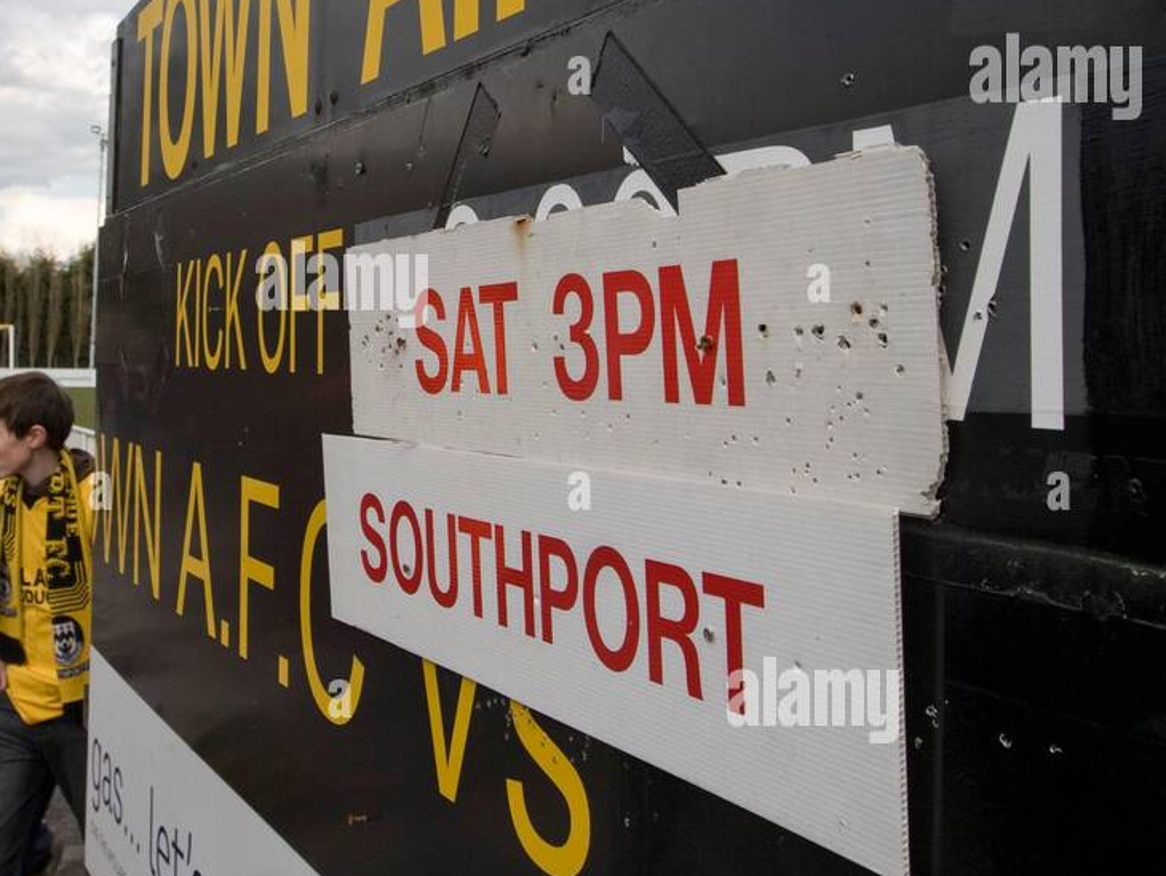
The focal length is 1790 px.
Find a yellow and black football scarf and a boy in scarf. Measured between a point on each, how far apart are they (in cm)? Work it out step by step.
Yellow and black football scarf: at (56, 577), depth: about 466.9 cm
Boy in scarf: at (24, 659), depth: about 466.7 cm
Gap in the image plane: about 22.6 cm
Depth gap = 466.9 - 466.7 = 0.2 cm
Total distance = sqrt(gap in the image plane^2 + depth gap^2) = sqrt(22.6^2 + 0.2^2) = 22.6 cm
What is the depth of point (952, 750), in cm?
205.2
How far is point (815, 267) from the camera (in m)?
2.16
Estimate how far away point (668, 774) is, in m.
2.33
